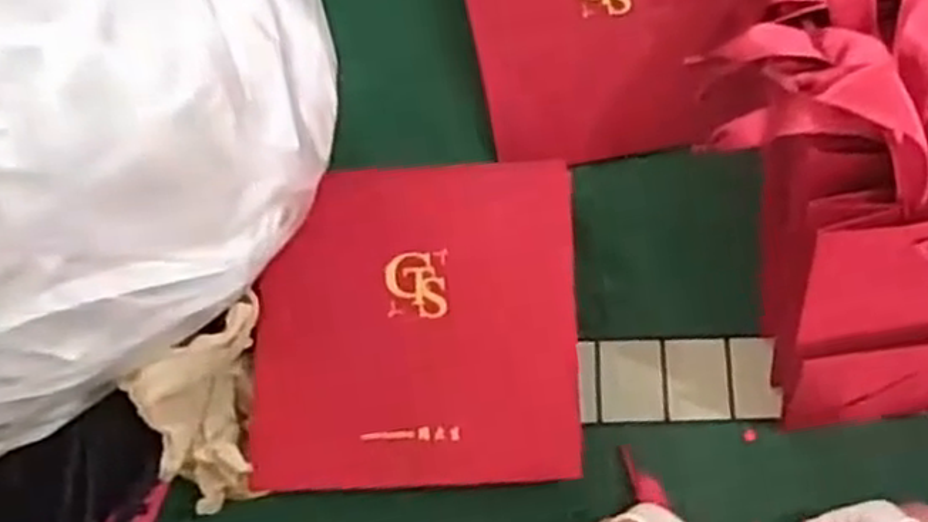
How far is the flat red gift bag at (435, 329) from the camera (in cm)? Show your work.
Opposite edges: (255, 335), (579, 335)
True span ≈ 14.5 cm
Apparent span = 579 − 255 = 324 px
Focal length ≈ 980 px
Distance = focal length × true span ÷ apparent span = 980 × 14.5 ÷ 324 = 43.9 cm
